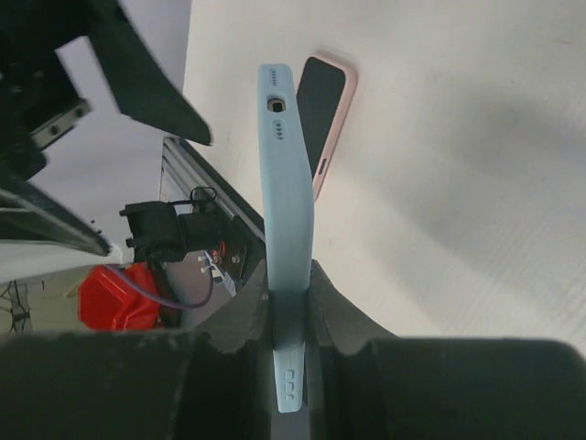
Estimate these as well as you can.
pixel [542, 155] vs pixel [439, 120] farther - Pixel [439, 120]
3D distance between pixel [439, 120] and pixel [265, 411] - 253 mm
pixel [542, 155] ↔ pixel [457, 240] distance - 82 mm
sensor-to-pixel [457, 240] distance - 273 mm
farther-by pixel [124, 156] vs pixel [265, 411] - 672 mm
range to pixel [455, 363] - 32 mm
